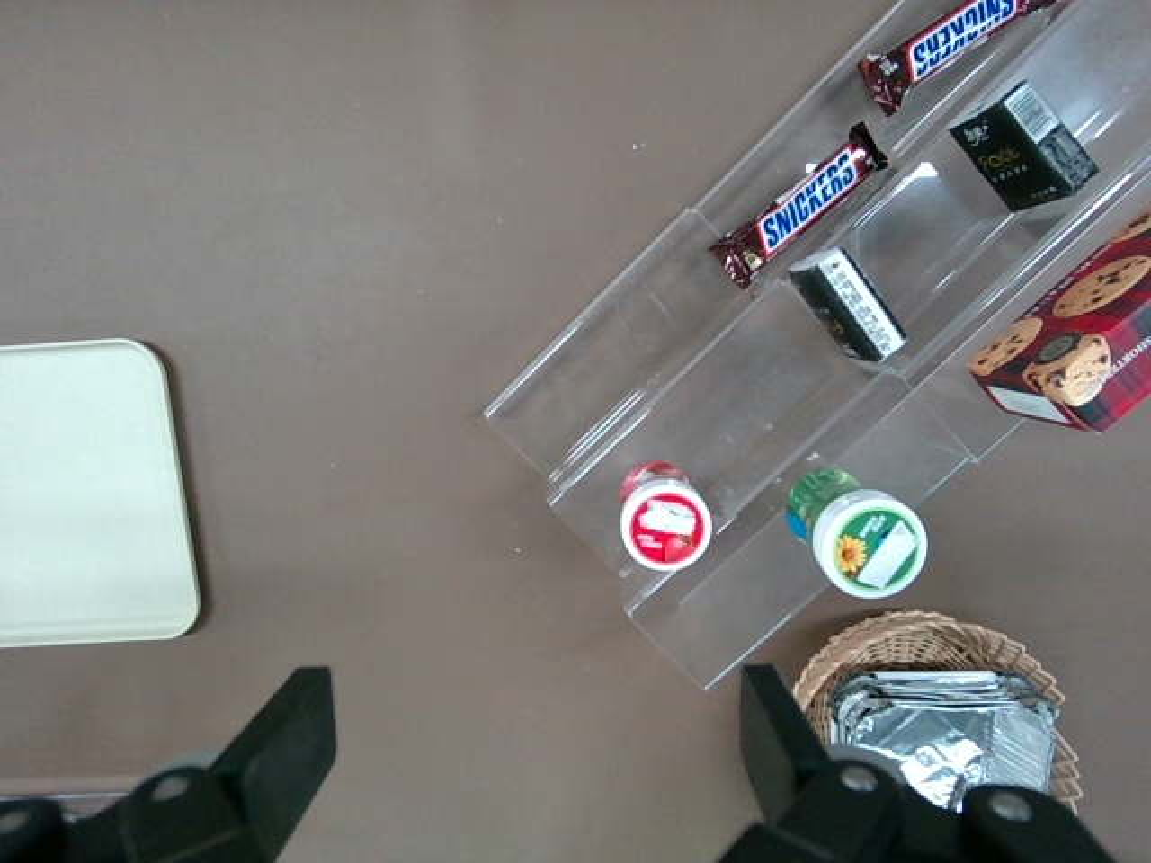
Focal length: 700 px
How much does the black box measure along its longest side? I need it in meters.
0.072
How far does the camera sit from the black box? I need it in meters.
0.406
